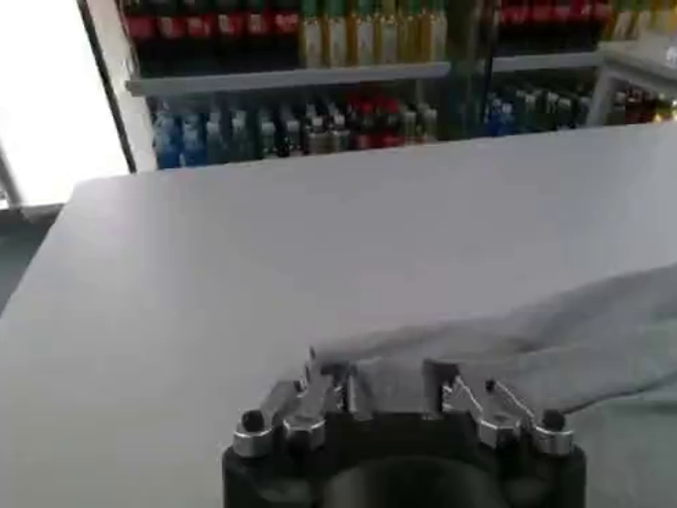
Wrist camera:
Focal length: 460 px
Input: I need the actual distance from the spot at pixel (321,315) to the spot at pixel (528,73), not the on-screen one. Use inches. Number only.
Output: 62.0
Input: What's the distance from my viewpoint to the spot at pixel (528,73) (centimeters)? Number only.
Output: 159.5
